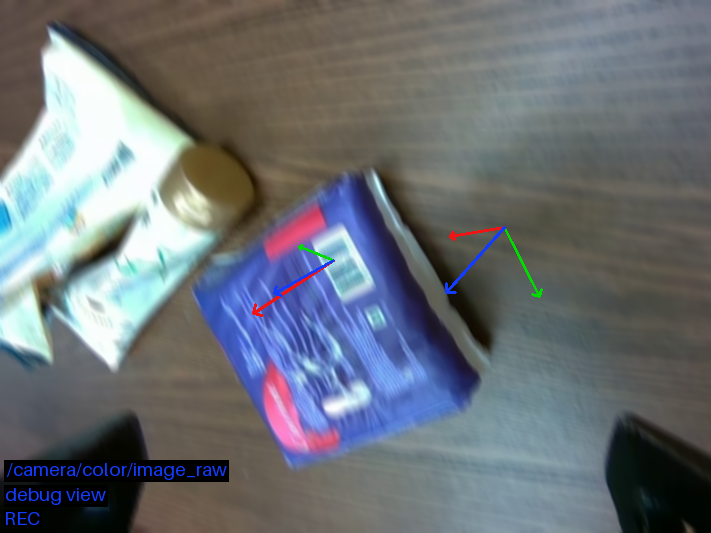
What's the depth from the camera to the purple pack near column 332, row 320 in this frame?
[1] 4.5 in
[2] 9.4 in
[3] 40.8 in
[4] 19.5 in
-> 2
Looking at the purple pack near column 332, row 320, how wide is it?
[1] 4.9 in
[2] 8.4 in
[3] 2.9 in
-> 1
